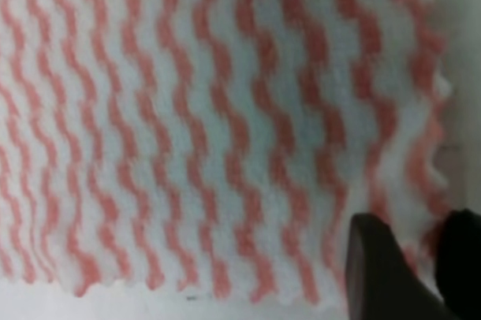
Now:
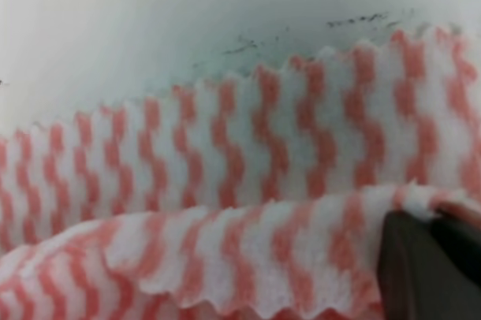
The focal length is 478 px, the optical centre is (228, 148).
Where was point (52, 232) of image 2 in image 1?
out of view
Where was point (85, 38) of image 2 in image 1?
out of view
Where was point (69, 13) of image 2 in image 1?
out of view
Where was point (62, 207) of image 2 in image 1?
out of view
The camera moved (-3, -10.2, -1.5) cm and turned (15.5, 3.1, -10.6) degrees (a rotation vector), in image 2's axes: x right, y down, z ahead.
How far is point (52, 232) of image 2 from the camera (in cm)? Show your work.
Same point in image 1: out of view, so can't triangulate
Estimated depth: about 17.9 cm
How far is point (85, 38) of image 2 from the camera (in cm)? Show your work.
Same point in image 1: out of view, so can't triangulate
Estimated depth: about 18.7 cm
